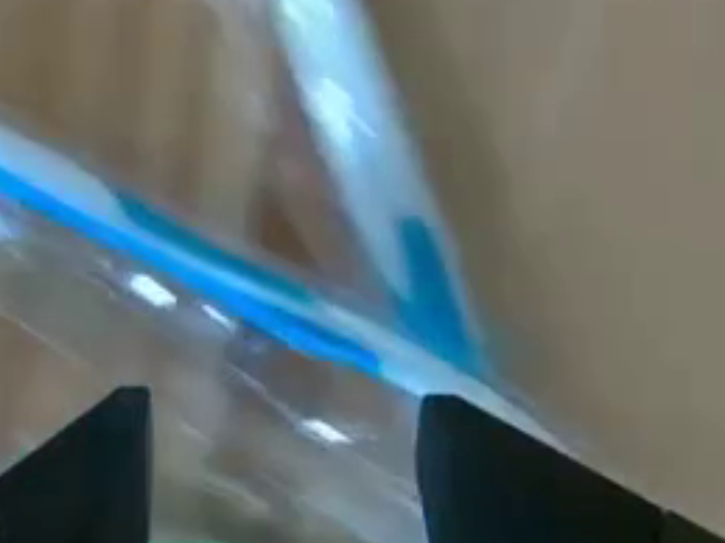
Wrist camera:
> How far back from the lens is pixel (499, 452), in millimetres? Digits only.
90
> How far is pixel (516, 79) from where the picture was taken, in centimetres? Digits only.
13.7
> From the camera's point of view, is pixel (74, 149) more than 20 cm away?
no
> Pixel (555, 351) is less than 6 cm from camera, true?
no
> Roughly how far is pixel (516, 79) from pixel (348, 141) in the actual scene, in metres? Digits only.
0.026
